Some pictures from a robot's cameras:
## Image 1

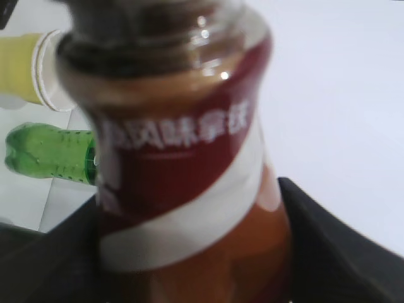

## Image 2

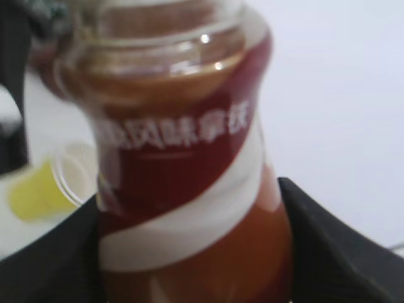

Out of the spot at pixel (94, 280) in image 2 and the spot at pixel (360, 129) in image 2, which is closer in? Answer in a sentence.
Of the spot at pixel (94, 280) in image 2 and the spot at pixel (360, 129) in image 2, the shallower in depth is the spot at pixel (94, 280) in image 2.
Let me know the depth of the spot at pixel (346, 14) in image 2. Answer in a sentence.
As far as I can tell, the spot at pixel (346, 14) in image 2 is 48.7 cm from the camera.
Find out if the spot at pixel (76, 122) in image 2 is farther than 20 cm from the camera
yep
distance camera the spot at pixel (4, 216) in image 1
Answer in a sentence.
Seen from the camera, the spot at pixel (4, 216) in image 1 lies at a depth of 32.9 cm.
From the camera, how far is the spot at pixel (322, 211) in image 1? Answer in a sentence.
The camera is separated from the spot at pixel (322, 211) in image 1 by 9.3 cm.
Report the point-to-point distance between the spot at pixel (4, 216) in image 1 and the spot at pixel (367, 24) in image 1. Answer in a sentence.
The spot at pixel (4, 216) in image 1 and the spot at pixel (367, 24) in image 1 sit about 57.7 cm from each other.
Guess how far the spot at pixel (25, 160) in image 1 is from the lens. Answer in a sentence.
Relative to the camera, the spot at pixel (25, 160) in image 1 sits at a depth of 32.8 cm.
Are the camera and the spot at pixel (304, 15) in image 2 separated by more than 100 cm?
nope
